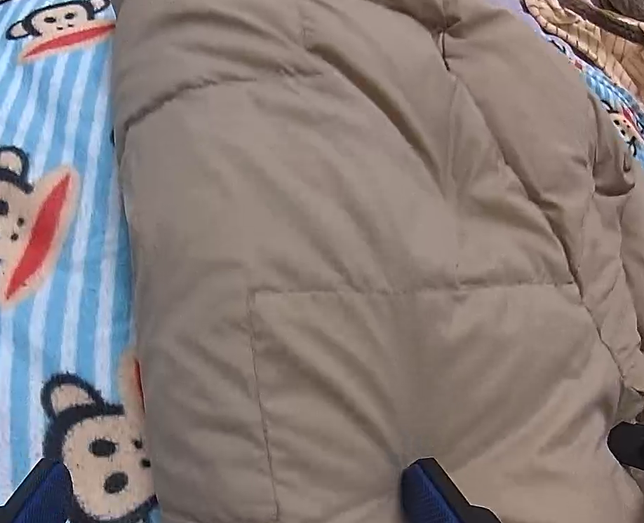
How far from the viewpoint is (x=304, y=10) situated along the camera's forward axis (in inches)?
6.28

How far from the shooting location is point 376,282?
0.126 meters

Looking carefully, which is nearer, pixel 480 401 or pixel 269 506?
pixel 269 506

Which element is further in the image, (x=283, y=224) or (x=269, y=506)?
(x=283, y=224)

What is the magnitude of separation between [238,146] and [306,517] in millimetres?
108

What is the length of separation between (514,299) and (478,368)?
0.032 m

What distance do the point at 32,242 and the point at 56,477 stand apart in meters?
0.141

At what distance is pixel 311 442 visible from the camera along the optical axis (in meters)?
0.104

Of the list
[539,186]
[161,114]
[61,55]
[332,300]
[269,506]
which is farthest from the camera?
[61,55]

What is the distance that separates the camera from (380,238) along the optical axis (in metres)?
0.131

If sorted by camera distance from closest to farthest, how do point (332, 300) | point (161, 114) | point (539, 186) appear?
1. point (332, 300)
2. point (161, 114)
3. point (539, 186)

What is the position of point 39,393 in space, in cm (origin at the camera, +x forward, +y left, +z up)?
(15.6, 12.5, -5.6)

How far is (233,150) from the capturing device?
0.129 metres

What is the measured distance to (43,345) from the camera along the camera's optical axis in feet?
0.543

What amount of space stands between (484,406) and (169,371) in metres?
0.100

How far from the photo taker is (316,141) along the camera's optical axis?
13.7cm

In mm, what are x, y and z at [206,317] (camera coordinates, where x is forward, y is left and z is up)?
(113, 31, -15)

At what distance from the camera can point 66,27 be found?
252 millimetres

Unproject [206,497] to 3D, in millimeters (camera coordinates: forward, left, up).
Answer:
(99, 29, -62)

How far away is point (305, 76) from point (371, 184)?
4.8 cm

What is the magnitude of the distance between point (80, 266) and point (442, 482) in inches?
7.20

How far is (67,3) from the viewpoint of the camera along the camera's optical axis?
0.264 meters

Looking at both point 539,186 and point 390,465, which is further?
point 539,186
